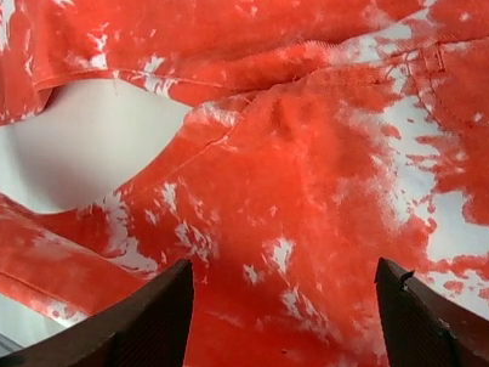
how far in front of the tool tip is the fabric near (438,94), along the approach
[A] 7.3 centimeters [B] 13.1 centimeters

[A]

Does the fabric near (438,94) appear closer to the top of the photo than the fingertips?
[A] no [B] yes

[B]

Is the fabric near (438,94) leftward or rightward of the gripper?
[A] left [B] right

[B]

